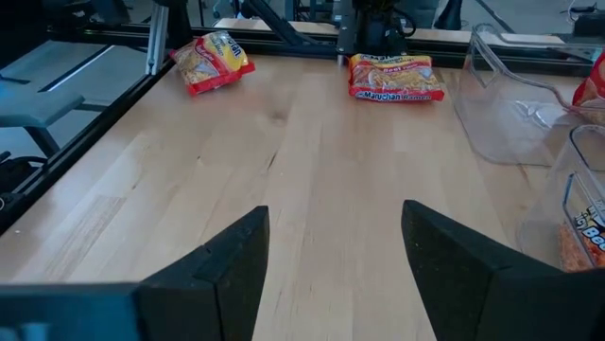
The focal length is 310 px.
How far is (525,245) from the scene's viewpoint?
275 mm

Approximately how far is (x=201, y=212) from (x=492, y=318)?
27.8 cm

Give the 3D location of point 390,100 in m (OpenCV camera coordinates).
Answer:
(0.133, -0.101, 0.454)

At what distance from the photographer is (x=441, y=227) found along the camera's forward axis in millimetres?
80

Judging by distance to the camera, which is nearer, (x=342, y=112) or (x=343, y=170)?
(x=343, y=170)

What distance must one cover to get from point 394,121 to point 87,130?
1.324 ft

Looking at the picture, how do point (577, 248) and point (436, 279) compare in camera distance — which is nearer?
point (436, 279)

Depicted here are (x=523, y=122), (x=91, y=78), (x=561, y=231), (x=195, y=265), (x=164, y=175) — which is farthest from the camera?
(x=91, y=78)

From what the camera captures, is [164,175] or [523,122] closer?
[164,175]

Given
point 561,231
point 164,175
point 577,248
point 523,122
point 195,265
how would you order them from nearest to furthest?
point 195,265 < point 577,248 < point 561,231 < point 164,175 < point 523,122

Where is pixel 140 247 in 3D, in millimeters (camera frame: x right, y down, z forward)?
(-145, 70, 273)

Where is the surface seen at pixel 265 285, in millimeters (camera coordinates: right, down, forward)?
(-30, 94, 248)

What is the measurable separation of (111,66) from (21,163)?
7.135 ft

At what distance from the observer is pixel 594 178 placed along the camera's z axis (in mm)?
198

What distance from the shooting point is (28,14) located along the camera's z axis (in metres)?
0.56

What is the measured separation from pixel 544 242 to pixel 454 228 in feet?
0.90

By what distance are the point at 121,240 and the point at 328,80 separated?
0.37 meters

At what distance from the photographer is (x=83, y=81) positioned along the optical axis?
1.91 meters

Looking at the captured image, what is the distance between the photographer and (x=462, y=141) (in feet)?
1.27

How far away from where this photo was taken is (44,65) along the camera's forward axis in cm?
210.4

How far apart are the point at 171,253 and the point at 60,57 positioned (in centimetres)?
270.0

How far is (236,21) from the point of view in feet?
2.24

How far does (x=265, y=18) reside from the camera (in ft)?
1.75
